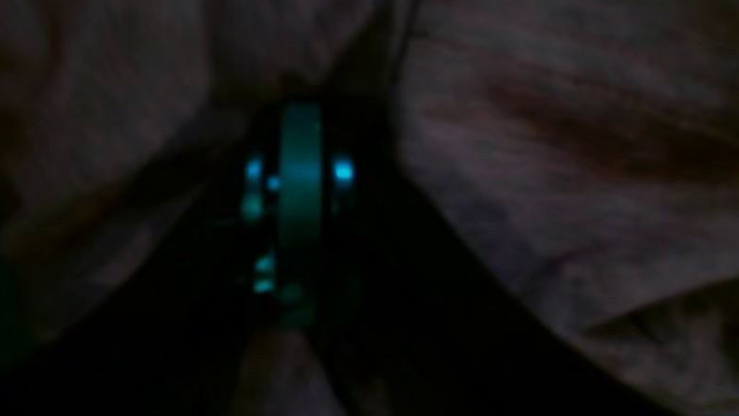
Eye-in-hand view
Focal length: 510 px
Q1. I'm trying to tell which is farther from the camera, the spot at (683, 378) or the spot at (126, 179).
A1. the spot at (683, 378)

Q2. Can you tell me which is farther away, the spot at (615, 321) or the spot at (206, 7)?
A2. the spot at (615, 321)

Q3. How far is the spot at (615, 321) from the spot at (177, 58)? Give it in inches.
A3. about 4.6 inches

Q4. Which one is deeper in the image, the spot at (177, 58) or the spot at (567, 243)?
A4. the spot at (567, 243)

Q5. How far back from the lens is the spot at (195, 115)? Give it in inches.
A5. about 4.2 inches

